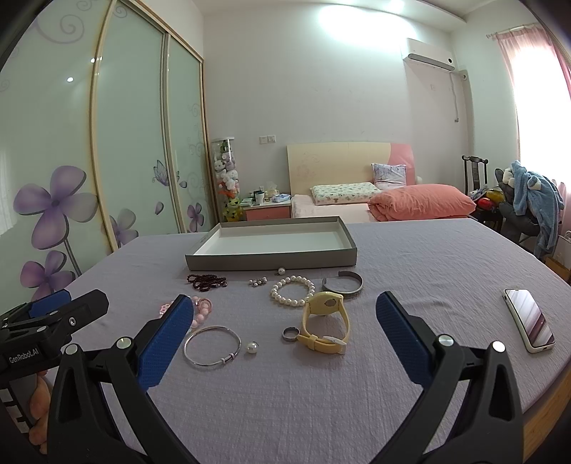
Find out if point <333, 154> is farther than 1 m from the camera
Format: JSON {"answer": true}
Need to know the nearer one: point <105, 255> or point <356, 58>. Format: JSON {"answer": "point <105, 255>"}
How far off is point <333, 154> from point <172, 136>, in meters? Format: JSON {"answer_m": 1.60}
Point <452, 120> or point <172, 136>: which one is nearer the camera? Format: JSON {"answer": "point <172, 136>"}
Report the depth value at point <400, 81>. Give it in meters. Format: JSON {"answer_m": 1.94}
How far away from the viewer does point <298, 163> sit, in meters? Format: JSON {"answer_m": 2.26}
